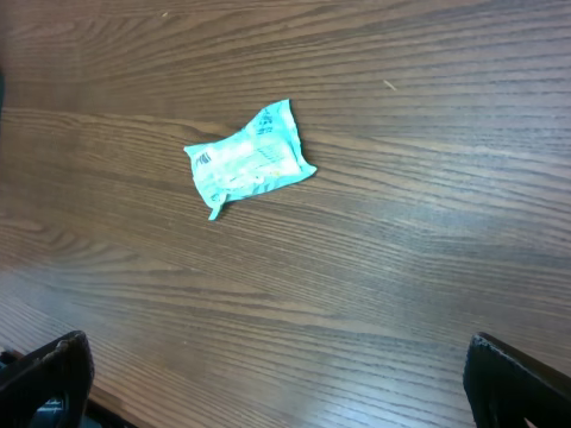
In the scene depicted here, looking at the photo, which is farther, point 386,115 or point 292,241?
point 292,241

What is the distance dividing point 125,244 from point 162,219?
0.219 feet

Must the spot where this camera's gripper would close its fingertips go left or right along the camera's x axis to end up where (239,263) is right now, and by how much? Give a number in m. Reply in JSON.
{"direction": "left", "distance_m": 0.045}

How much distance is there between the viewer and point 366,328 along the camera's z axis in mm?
347

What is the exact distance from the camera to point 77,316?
506 mm

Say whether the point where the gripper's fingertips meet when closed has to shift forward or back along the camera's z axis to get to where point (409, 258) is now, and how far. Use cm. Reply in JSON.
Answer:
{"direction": "forward", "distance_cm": 23.7}

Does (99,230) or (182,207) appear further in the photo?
(99,230)

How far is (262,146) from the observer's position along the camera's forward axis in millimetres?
351

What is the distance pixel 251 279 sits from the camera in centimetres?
39.6

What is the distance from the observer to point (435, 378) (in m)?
0.32

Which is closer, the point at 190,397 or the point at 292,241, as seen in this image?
the point at 292,241

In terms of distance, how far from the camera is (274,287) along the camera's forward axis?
0.39 m

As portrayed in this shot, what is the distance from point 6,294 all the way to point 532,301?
2.216ft

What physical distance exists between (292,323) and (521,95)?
0.908 ft

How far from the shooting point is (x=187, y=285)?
1.413 ft

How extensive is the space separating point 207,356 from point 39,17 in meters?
0.54

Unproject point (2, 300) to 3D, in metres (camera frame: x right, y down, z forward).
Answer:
(-0.433, 0.132, 0.576)

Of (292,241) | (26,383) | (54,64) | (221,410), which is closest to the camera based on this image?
(26,383)

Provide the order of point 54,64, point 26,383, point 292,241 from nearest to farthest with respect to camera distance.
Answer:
point 26,383, point 292,241, point 54,64

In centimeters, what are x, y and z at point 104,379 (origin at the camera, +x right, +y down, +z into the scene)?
(-23.1, 21.1, 48.4)

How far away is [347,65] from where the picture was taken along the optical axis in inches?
14.02

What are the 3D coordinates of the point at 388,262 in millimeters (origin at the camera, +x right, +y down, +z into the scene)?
(90, 42, 340)

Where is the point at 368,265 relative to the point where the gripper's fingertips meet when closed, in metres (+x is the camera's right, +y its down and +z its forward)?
(0.076, 0.012, 0.252)

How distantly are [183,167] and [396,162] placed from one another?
233 millimetres

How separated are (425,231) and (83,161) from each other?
43.2 centimetres

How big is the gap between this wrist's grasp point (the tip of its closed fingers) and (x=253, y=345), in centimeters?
31.8

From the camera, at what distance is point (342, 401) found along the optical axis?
356 mm
